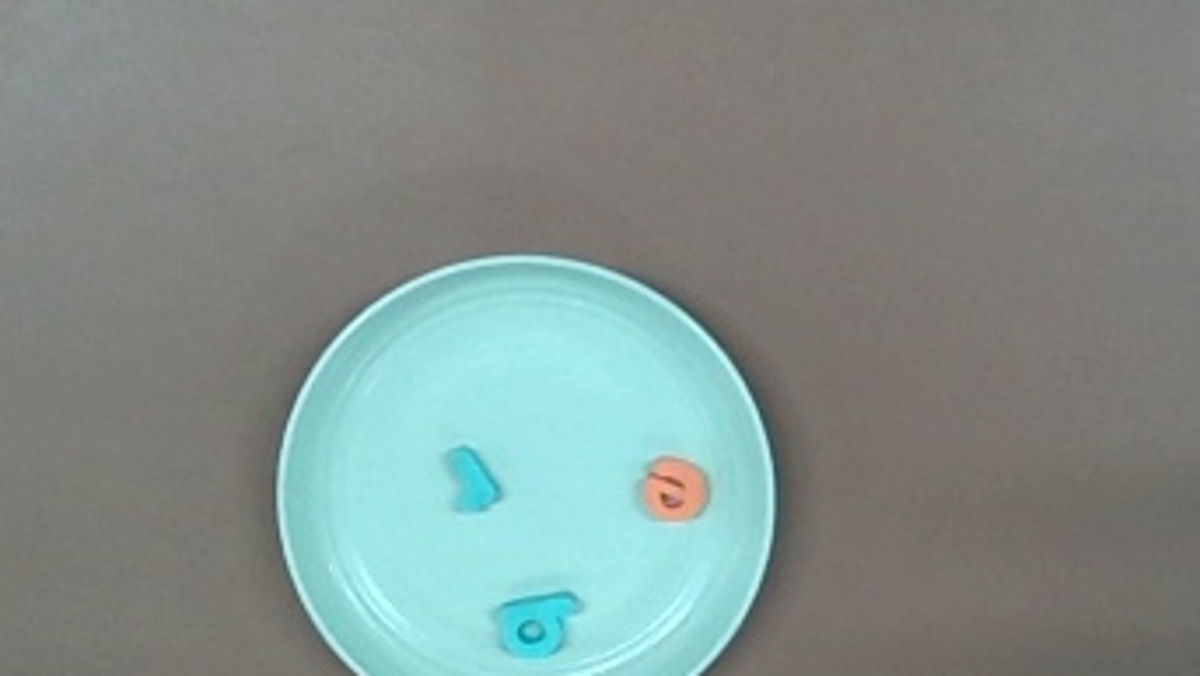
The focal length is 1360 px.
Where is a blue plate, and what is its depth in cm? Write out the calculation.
Pixel: (526, 453)
Edges: (278, 497), (774, 497)
Apparent span = 774 - 278 = 496 px
Physical span: about 19.9 cm
Depth = focal length * physical span / apparent span = 1360 * 19.9 / 496 = 54.6 cm
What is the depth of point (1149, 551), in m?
0.567
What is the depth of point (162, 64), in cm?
54.1
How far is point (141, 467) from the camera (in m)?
0.567
